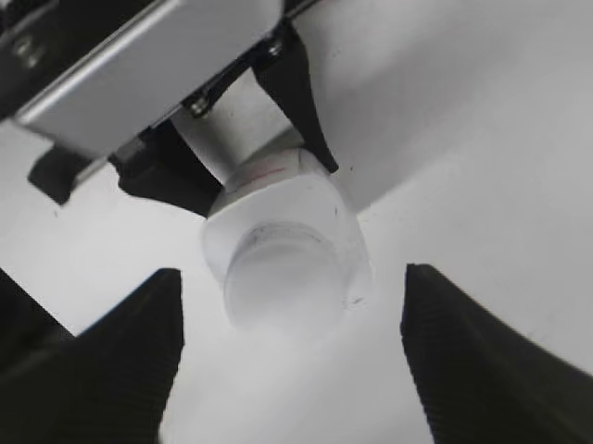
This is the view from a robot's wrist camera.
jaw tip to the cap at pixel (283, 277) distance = 29 millimeters
